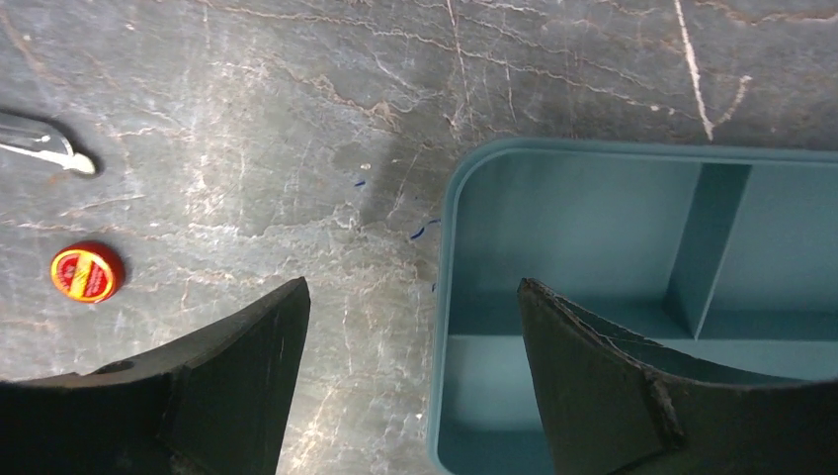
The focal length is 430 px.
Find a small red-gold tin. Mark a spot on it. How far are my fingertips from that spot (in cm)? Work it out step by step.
Where the fingertips would meet: at (412, 287), depth: about 15.0 cm
Small red-gold tin: at (85, 269), depth: about 17.3 cm
Forward = object depth - fingertip depth = 17.3 - 15.0 = 2.3 cm
Right of the fingertips: about -13.4 cm
Down from the fingertips: about -0.4 cm
Straight-line distance = sqrt(forward^2 + right^2 + down^2) = sqrt(2.3^2 + (-13.4)^2 + (-0.4)^2) = 13.6 cm
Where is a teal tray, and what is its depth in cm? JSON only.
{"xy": [679, 237], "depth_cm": 18.3}
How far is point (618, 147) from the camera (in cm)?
14.3
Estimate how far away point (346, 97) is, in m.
0.159
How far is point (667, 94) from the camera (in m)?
0.162
